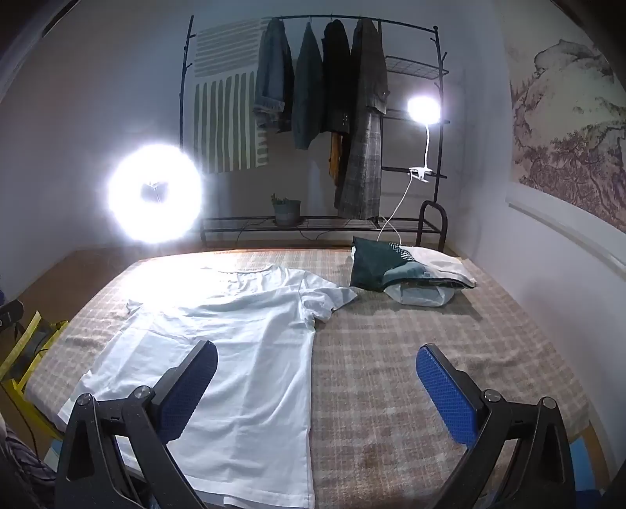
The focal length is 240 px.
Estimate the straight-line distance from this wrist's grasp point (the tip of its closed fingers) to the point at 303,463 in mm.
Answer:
192

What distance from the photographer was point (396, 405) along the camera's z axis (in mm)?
272

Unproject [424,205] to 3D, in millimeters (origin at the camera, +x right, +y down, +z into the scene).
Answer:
(689, -419, 1372)

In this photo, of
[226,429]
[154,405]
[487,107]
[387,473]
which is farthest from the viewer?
[487,107]

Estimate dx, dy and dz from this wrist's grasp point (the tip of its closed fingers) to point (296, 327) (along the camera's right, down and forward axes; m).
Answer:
(-0.034, 0.061, 0.288)

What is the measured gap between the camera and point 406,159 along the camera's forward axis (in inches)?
57.67

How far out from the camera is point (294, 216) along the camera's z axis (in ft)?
4.099

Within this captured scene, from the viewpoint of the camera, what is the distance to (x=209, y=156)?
109.3 cm

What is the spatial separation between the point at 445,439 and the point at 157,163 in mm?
936

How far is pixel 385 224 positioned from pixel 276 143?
35.08 inches

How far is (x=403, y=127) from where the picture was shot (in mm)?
1355

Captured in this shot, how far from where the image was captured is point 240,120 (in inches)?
39.70

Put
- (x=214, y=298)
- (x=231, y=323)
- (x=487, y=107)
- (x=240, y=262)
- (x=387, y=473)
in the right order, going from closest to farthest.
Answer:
(x=387, y=473) → (x=231, y=323) → (x=214, y=298) → (x=240, y=262) → (x=487, y=107)

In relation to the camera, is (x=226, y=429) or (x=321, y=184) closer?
(x=226, y=429)

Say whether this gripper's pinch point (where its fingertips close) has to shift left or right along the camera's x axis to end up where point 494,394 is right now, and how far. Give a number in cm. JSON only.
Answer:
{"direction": "right", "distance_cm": 6.5}

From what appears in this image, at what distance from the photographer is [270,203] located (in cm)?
164.3

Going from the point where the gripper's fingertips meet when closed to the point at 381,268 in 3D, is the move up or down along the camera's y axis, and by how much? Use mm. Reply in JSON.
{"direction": "up", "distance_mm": 44}

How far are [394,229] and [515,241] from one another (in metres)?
0.694

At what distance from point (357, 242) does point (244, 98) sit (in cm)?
99.7

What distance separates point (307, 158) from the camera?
149.6 cm

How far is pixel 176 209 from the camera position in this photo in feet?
2.272

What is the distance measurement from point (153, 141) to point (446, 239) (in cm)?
225.4

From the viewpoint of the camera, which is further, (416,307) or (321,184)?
(321,184)

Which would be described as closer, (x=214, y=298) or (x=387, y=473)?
(x=387, y=473)

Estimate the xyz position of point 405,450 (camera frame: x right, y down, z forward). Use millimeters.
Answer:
(106, 209, 209)

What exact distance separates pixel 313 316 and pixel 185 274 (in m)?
0.400

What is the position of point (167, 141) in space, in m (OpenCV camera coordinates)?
(-0.879, -0.777, 1.079)
